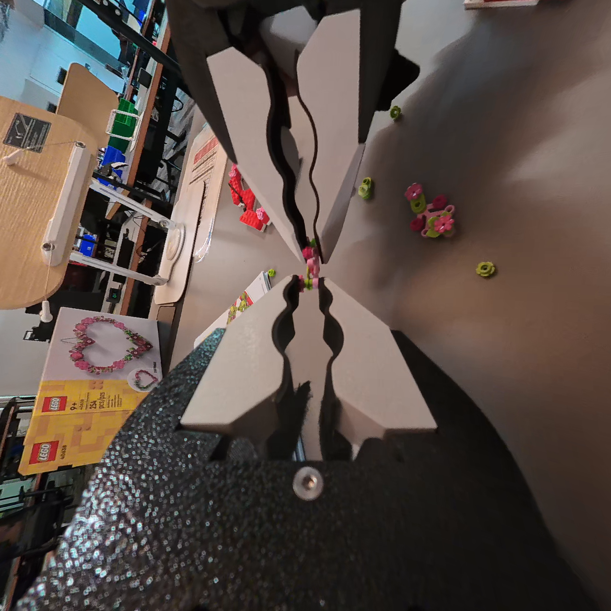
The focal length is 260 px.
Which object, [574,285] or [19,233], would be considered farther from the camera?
[19,233]

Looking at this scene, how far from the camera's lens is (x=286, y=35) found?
11.1 cm

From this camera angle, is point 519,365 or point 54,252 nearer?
point 519,365

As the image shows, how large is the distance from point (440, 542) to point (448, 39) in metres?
0.263

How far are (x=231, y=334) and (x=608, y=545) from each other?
0.489 feet

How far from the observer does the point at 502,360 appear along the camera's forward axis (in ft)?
0.388

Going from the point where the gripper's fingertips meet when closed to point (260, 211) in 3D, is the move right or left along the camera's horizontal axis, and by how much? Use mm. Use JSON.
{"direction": "left", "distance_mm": 47}

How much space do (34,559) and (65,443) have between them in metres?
4.780

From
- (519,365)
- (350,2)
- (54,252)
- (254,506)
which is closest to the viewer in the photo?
(254,506)

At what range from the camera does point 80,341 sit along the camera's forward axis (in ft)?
1.260

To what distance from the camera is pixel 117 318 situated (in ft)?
1.478

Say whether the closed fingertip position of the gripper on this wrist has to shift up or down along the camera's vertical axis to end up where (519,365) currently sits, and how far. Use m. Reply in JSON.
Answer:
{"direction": "down", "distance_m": 0.042}

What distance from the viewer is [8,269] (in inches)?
12.33

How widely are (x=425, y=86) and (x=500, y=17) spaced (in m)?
0.044

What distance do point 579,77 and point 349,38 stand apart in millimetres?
113

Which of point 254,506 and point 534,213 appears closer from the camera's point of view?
point 254,506

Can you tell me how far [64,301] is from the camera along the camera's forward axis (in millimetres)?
2201

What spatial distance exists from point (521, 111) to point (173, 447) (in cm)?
20.8

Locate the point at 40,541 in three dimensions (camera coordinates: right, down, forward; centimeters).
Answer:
(-281.7, 251.3, 272.6)

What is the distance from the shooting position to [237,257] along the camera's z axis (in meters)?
0.321

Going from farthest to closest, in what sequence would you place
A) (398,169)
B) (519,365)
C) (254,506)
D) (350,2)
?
(398,169) → (519,365) → (350,2) → (254,506)

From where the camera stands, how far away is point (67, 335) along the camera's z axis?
0.379 metres

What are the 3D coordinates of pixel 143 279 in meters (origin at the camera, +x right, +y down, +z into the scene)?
(-0.287, -0.046, 0.455)

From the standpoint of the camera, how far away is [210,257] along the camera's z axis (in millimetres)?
378

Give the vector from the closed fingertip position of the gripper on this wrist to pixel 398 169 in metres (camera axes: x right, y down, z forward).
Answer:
(0.065, -0.080, 0.026)

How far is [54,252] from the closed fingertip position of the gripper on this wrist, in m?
0.373

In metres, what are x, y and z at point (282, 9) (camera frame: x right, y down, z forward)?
(-0.009, -0.119, 0.103)
